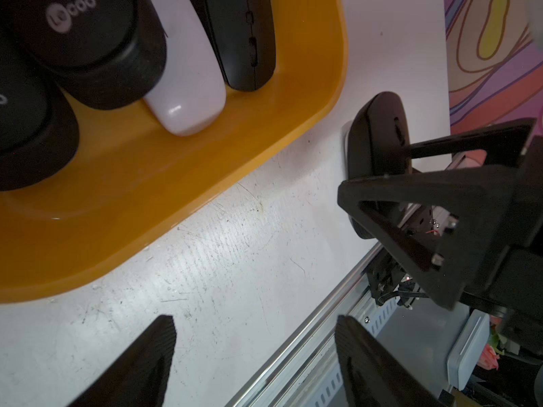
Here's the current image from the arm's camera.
<question>Which one is closer to the lens, the spot at pixel (66, 143) or the spot at pixel (2, 64), in this image? Answer in a sentence.</question>
<answer>Of the spot at pixel (66, 143) and the spot at pixel (2, 64), the camera is closer to the spot at pixel (2, 64).</answer>
<question>Of the spot at pixel (239, 173) and the spot at pixel (409, 303), which has the smaller depth? Answer in a sentence.</question>
<answer>In the depth comparison of the spot at pixel (239, 173) and the spot at pixel (409, 303), the closer one is the spot at pixel (239, 173).</answer>
<question>What depth does the camera see the spot at pixel (197, 34) at? Answer in a sentence.</question>
<answer>The spot at pixel (197, 34) sits 13.7 cm from the camera.</answer>
<question>In terms of depth, which comes first from the camera: the spot at pixel (379, 138) or the spot at pixel (365, 382)? Answer in a sentence.</question>
<answer>In the comparison between the spot at pixel (379, 138) and the spot at pixel (365, 382), the closer to the camera is the spot at pixel (365, 382).</answer>
<question>Find the distance between the spot at pixel (66, 143) and the spot at pixel (239, 173). Answer in a sentence.</question>
<answer>Taking depth into account, the spot at pixel (66, 143) and the spot at pixel (239, 173) are 9.1 cm apart.</answer>
